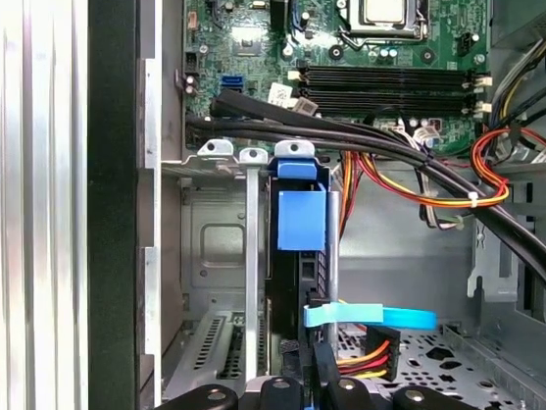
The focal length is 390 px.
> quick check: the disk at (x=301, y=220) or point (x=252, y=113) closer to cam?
disk at (x=301, y=220)
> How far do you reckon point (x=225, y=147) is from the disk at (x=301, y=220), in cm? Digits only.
4.5
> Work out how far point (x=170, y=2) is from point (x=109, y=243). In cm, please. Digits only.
18.9
